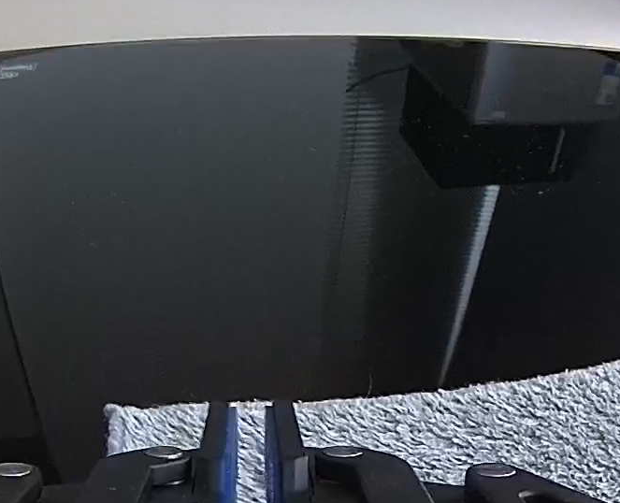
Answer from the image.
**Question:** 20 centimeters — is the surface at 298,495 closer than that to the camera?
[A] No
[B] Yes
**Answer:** [B] Yes

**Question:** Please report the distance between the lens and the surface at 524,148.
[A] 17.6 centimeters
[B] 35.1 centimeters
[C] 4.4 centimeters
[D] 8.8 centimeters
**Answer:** [B] 35.1 centimeters

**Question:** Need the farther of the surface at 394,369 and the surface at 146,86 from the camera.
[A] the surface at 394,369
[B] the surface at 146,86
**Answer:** [B] the surface at 146,86

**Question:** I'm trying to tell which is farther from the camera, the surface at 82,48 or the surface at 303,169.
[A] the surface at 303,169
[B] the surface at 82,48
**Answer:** [B] the surface at 82,48

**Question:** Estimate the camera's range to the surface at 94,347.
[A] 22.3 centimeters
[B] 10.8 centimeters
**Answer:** [A] 22.3 centimeters

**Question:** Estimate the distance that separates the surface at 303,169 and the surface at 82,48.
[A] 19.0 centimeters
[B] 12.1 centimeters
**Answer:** [A] 19.0 centimeters

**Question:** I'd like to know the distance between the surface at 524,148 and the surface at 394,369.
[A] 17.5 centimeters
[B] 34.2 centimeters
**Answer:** [A] 17.5 centimeters

